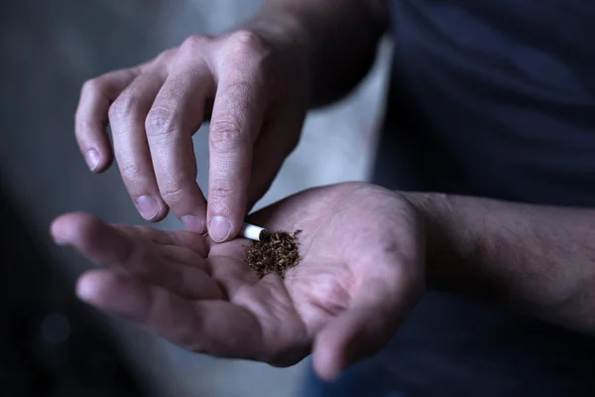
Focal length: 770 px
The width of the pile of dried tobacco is 2.7 cm.
